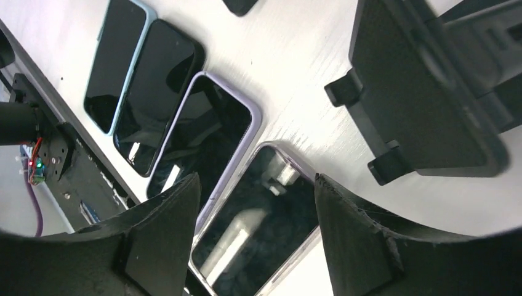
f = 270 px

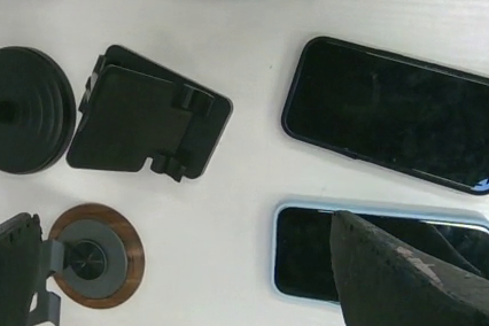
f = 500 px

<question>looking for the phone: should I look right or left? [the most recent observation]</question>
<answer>right</answer>
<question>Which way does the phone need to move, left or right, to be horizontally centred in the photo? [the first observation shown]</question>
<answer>right</answer>
